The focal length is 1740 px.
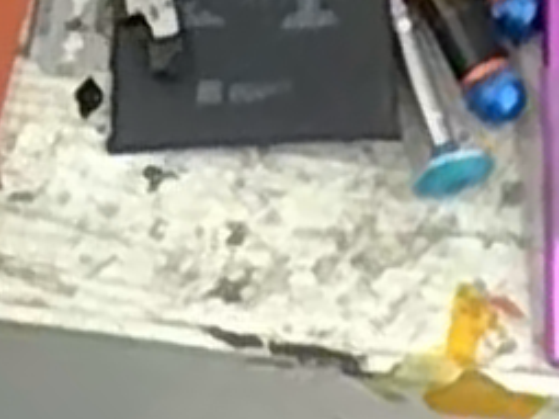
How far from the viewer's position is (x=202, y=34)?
399mm

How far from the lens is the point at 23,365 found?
467 mm

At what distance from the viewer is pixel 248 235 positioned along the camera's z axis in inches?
15.38

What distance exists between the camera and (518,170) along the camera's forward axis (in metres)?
0.400

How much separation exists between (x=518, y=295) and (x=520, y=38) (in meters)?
0.060

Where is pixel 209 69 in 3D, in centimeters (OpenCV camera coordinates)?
(-1.6, -3.2, 39.5)

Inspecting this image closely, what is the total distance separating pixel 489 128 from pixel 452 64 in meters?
0.017

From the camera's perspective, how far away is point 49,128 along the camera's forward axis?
1.299 ft

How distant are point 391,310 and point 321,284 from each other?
0.016 meters

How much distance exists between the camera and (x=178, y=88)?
0.395 metres

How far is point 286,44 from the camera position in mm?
398

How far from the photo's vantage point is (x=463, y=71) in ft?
1.319

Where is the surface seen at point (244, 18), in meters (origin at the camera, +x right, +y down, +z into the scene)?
(-0.008, -0.044, 0.401)

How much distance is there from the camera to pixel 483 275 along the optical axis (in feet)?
1.284

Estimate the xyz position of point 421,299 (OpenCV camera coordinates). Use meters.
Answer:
(0.031, 0.020, 0.387)

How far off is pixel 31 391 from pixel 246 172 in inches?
4.36
